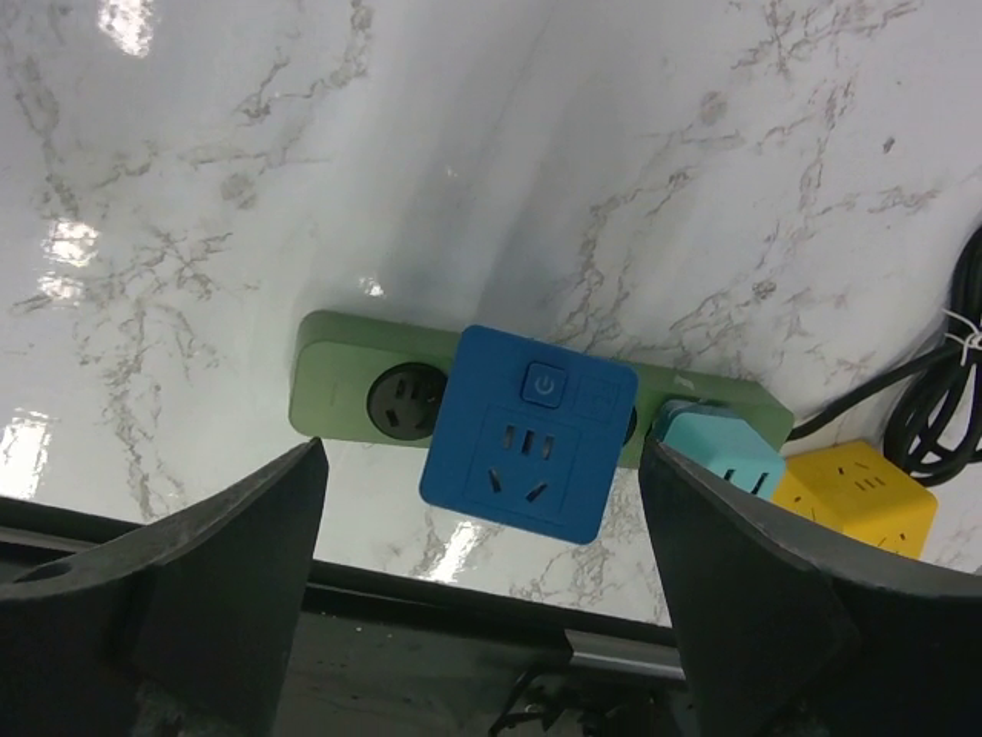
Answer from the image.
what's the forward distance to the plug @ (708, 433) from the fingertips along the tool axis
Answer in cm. 6.4 cm.
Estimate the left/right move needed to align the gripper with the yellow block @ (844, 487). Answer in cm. Right 20.3 cm.
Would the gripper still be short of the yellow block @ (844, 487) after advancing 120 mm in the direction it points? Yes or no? No.
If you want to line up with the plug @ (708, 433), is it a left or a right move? Right.
